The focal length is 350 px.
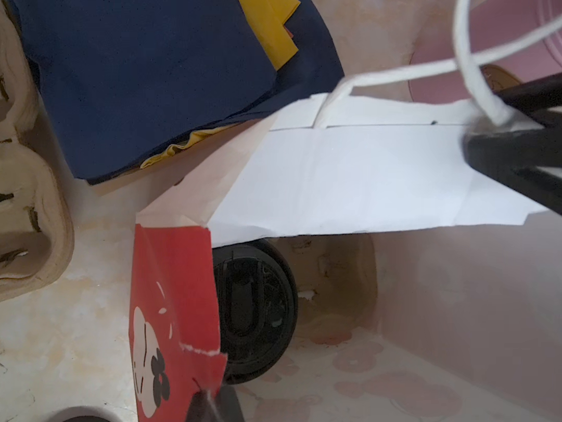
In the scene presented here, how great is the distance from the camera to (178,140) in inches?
11.09

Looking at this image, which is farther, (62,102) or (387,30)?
(387,30)

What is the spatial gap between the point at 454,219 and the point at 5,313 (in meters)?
0.342

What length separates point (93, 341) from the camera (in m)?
0.296

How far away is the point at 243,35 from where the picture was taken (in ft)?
1.012

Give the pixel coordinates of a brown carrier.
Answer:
[337,287]

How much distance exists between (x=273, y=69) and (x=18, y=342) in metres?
0.318

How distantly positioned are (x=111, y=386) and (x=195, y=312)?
278 mm

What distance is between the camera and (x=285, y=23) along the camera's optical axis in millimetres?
310

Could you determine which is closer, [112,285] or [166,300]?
[166,300]

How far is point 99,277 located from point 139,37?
8.10 inches

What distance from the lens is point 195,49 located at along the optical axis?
0.991 feet

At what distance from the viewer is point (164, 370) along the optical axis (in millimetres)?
102

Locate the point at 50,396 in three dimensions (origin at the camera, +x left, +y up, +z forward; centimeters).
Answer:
(20.7, -15.7, 27.9)

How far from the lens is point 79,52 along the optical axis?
0.267 meters

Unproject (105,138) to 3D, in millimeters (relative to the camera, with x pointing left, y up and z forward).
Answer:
(142, 55, 259)

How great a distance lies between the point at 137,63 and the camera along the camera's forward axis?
283mm
